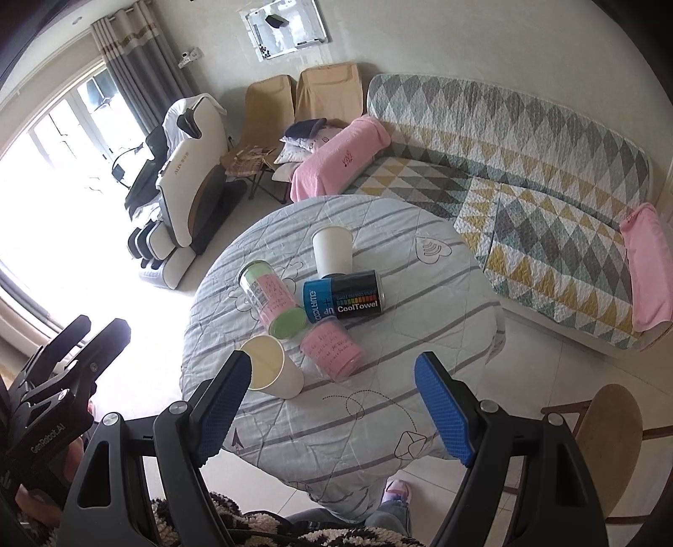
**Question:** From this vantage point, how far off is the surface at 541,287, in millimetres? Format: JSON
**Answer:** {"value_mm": 678}

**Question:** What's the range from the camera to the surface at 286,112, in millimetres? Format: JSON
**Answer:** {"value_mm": 1537}

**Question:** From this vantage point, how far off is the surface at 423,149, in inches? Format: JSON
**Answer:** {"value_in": 44.0}

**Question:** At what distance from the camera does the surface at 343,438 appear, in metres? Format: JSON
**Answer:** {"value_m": 0.295}

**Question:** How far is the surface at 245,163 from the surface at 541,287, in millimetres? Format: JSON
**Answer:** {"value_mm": 1877}

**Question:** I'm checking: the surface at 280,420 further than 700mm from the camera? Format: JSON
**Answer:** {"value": false}

